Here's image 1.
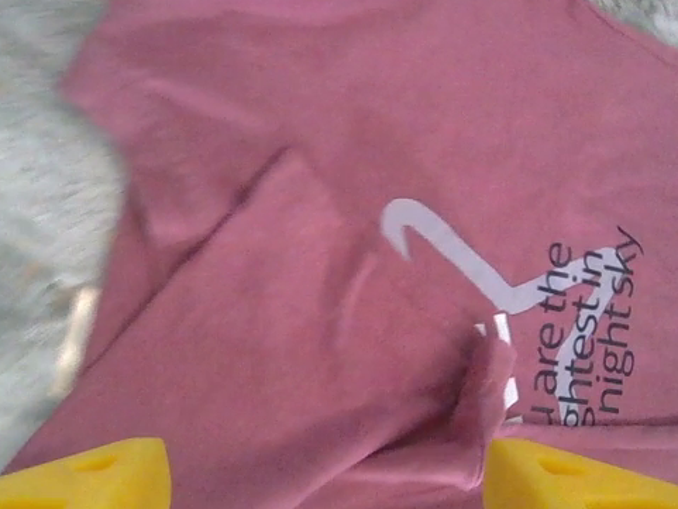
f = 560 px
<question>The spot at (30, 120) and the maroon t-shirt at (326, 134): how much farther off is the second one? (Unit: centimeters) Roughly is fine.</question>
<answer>4</answer>
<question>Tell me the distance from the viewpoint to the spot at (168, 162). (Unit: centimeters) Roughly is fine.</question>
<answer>21</answer>
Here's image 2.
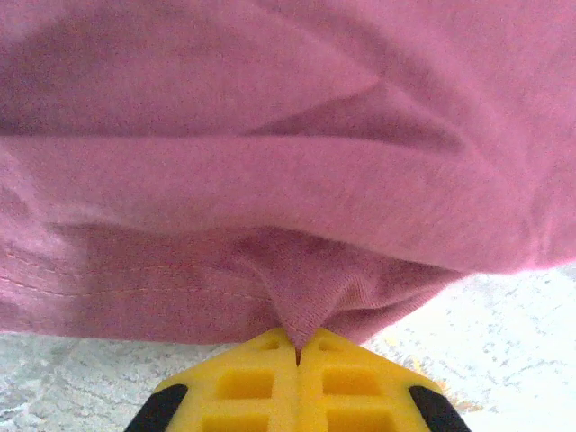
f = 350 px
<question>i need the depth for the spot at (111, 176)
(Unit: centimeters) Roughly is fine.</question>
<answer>8</answer>
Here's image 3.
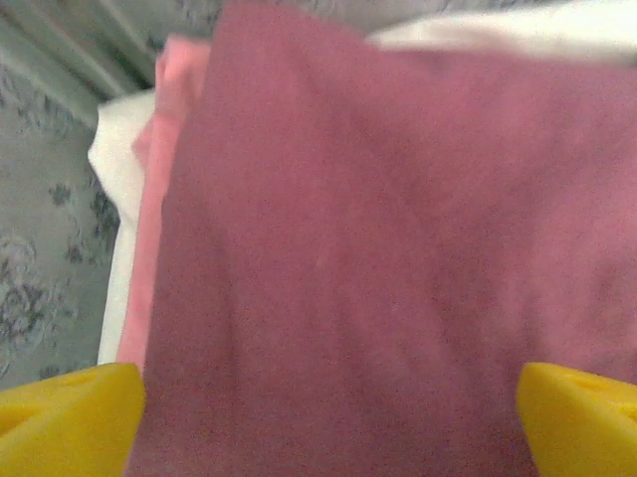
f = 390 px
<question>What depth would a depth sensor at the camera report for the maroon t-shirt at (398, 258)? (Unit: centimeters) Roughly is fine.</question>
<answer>14</answer>
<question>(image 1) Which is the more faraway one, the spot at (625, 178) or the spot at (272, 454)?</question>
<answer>spot at (625, 178)</answer>
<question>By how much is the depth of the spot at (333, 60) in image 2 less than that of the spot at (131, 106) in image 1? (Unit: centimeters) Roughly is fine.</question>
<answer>13</answer>
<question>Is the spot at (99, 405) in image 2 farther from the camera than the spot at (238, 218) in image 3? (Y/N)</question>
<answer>N.</answer>
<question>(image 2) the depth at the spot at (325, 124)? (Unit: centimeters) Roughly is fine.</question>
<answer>8</answer>
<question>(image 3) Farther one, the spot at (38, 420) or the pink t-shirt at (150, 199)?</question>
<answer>pink t-shirt at (150, 199)</answer>
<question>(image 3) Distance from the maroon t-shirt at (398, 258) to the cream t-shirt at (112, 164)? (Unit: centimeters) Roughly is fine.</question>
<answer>13</answer>
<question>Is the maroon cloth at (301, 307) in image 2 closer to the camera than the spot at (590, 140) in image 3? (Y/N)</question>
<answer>Y.</answer>
